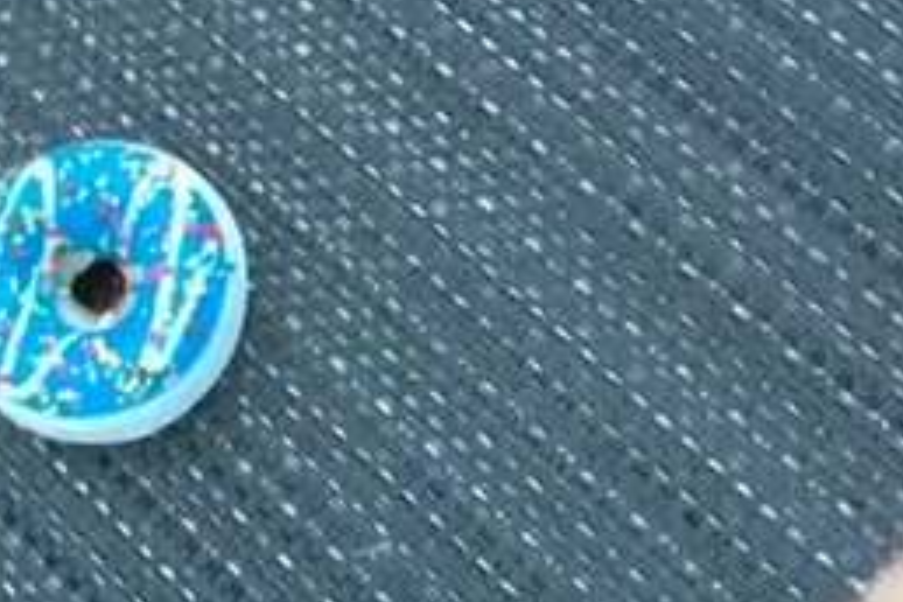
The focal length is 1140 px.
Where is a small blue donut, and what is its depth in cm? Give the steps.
Location: (99, 285)
Opposite edges: (98, 141), (98, 442)
Apparent size = 442 - 141 = 301 px
Actual size ≈ 4.7 cm
Depth = focal length × actual size / apparent size = 1140 × 4.7 / 301 = 17.8 cm
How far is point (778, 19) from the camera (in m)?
0.181
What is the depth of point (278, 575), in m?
0.182
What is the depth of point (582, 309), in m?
0.180
